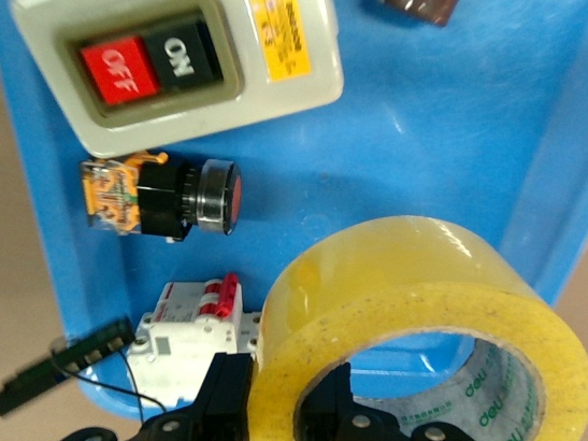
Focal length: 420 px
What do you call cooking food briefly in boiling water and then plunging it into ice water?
Blanching
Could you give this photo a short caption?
Electrical switches and packing tape in a blue tray
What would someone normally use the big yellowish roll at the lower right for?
Sealing boxes or packages
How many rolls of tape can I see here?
One
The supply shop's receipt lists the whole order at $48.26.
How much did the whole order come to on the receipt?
The whole order came to $48.26.
depth of the switch box located at (172, 53)
Give it in centimetres. Answer in a sentence.
The switch box located at (172, 53) has a depth from the camera of 13.4 centimeters.
